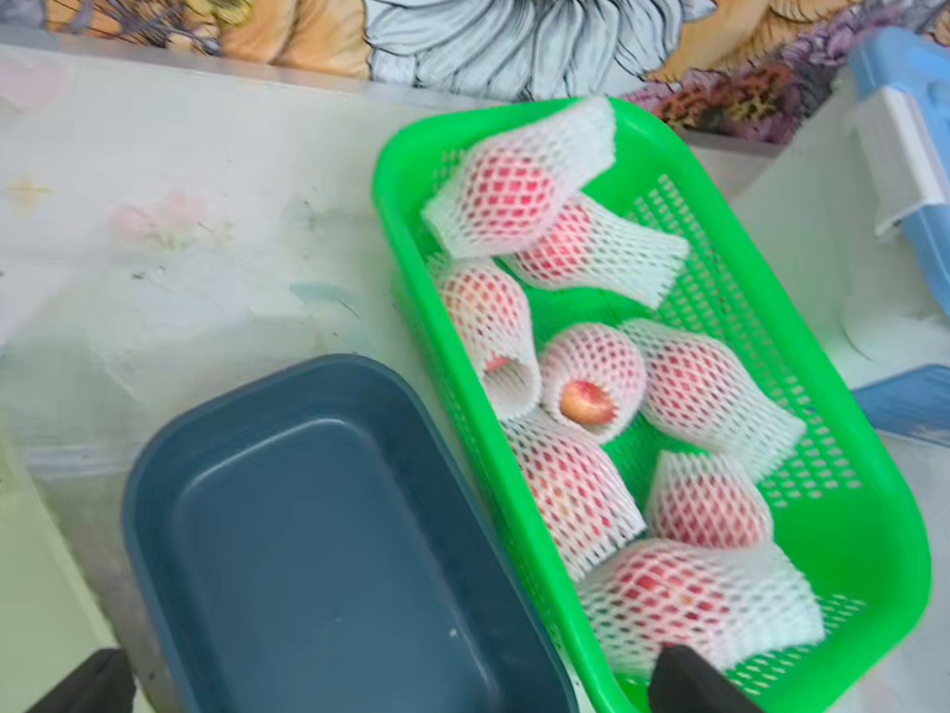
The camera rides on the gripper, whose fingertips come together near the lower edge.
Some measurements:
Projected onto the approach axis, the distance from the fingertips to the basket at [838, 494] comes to 22.1 cm.
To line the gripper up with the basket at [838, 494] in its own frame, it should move 29.2 cm right and 13.7 cm down.
